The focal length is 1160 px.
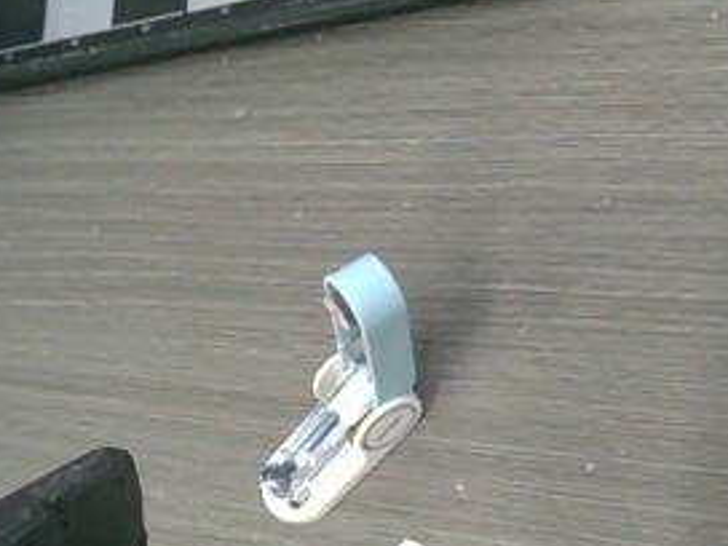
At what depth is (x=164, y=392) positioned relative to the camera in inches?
17.38

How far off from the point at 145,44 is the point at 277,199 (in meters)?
0.084

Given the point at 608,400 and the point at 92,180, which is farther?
the point at 92,180

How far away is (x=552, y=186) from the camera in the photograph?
384 mm

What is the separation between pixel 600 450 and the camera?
352mm

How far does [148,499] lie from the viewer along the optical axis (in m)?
0.432

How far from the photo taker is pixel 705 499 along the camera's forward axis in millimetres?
332

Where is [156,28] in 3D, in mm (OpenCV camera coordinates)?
(-78, -94, 464)

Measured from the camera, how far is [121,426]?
0.447 metres

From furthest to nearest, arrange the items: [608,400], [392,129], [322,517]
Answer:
1. [392,129]
2. [322,517]
3. [608,400]

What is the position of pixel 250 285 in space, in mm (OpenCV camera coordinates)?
(-40, 5, 435)

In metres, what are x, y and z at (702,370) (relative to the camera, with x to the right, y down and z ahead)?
(0.103, 0.030, 0.342)

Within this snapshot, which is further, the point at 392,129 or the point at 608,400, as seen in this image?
the point at 392,129

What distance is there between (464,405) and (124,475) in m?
0.241

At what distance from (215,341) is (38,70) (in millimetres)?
143

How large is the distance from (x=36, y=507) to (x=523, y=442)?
25.7 cm

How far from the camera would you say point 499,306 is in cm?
38.2

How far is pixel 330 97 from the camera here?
43.8cm

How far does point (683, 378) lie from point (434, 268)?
3.78 inches

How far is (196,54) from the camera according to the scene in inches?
18.76

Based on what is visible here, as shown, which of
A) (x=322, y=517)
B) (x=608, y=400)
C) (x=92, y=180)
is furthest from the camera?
(x=92, y=180)
